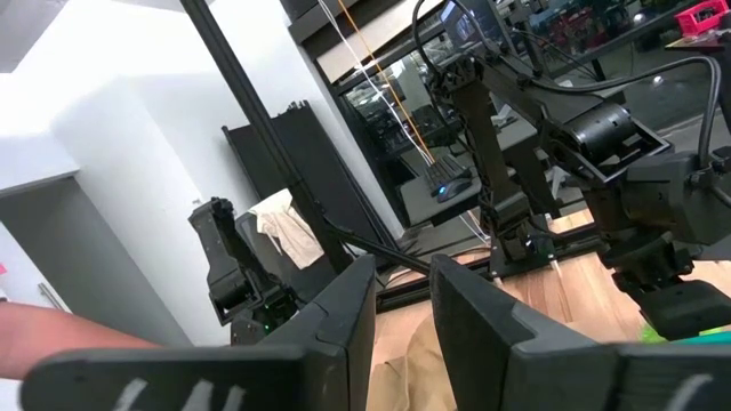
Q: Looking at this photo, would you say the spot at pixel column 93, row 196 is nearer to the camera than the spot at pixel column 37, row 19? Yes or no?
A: no
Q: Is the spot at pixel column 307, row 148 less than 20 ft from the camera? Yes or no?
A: yes
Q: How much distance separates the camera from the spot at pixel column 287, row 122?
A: roughly 11.6 ft
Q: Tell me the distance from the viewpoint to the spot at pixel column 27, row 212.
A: roughly 10.2 ft
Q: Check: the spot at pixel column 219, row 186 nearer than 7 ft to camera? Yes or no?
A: no
